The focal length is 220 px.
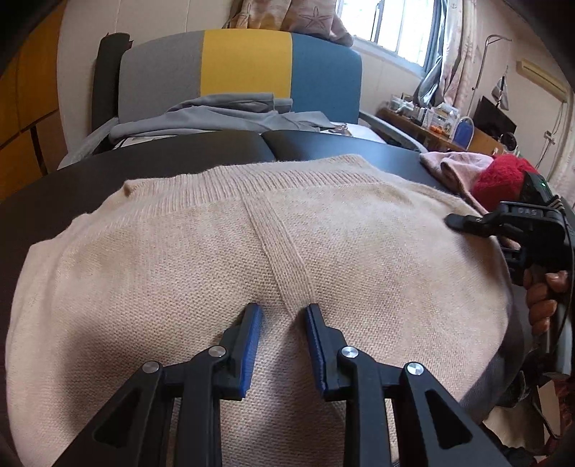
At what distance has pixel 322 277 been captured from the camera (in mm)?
128

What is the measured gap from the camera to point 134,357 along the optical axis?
88 millimetres

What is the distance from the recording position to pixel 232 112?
2.140ft

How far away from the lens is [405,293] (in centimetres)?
12.6

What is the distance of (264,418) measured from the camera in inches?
3.15

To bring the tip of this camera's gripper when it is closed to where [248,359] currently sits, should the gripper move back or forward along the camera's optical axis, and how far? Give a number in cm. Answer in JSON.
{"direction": "back", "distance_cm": 5.1}

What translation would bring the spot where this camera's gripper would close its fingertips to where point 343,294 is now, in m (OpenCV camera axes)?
(0.035, -0.009, -0.007)

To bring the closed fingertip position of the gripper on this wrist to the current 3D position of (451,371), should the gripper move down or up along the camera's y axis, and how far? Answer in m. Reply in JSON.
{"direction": "down", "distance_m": 0.040}

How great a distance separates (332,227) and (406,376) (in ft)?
0.369

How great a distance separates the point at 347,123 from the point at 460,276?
1.038 meters

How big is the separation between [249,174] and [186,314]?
0.142m

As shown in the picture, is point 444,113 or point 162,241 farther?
point 444,113

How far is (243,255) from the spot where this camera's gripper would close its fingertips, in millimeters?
40

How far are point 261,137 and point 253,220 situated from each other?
0.982 ft

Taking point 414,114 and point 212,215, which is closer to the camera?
point 212,215

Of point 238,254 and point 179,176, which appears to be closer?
point 238,254

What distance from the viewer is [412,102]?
1.064 m

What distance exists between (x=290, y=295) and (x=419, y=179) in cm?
39.3

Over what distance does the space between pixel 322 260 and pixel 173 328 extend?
9.5cm

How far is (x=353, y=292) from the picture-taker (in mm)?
125

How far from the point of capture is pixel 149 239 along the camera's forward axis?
13.7cm

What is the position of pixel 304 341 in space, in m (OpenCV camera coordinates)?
(0.011, 0.047, 0.107)

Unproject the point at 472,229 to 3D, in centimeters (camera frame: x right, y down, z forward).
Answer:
(20.0, -2.2, 16.9)

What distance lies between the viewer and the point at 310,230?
5.93 inches

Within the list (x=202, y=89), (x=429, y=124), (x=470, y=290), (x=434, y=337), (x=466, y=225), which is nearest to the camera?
(x=434, y=337)

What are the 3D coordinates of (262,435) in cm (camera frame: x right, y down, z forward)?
(-1.0, 8.4, 7.4)

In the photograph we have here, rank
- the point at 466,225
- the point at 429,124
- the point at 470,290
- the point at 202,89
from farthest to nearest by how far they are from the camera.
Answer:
1. the point at 429,124
2. the point at 202,89
3. the point at 466,225
4. the point at 470,290
